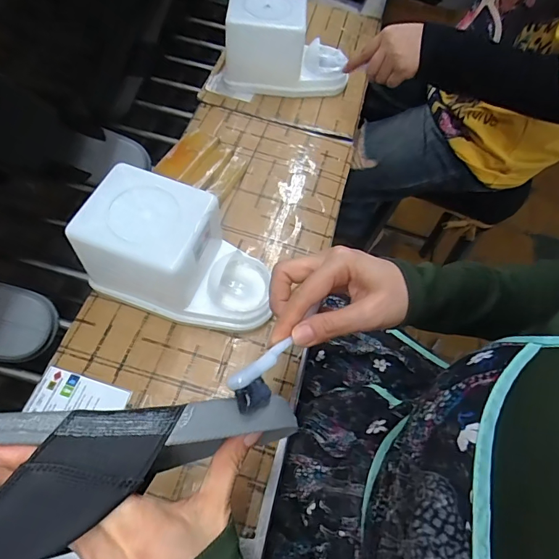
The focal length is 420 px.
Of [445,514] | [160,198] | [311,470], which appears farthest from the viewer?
[311,470]

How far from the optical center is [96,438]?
0.212 metres

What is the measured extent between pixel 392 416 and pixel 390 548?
204 millimetres

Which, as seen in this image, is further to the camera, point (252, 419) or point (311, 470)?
point (311, 470)

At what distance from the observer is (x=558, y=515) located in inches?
6.89

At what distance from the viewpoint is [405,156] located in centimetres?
78.4

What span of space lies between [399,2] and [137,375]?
2.672 ft

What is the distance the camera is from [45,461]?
0.196m

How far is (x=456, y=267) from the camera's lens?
13.45 inches

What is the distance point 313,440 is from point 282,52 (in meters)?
0.524

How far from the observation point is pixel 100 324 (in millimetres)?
430

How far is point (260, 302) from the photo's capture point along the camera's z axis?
1.393ft

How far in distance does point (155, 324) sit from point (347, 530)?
26.6 cm

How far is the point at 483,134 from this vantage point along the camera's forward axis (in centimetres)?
73.6

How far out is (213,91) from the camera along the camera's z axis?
656 mm

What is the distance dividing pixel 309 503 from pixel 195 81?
68.6 cm

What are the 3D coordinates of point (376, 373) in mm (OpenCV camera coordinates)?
(125, 122, 539)

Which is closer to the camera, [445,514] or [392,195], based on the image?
[445,514]

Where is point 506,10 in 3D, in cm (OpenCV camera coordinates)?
(33.5, -39.7, 61.2)

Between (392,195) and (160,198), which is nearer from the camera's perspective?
(160,198)

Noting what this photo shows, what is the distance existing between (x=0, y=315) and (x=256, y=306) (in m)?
0.274

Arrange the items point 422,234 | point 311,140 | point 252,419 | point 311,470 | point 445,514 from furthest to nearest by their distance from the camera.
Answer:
point 422,234 > point 311,140 > point 311,470 > point 252,419 > point 445,514

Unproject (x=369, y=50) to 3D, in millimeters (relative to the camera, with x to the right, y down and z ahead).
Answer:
(125, -317, 576)
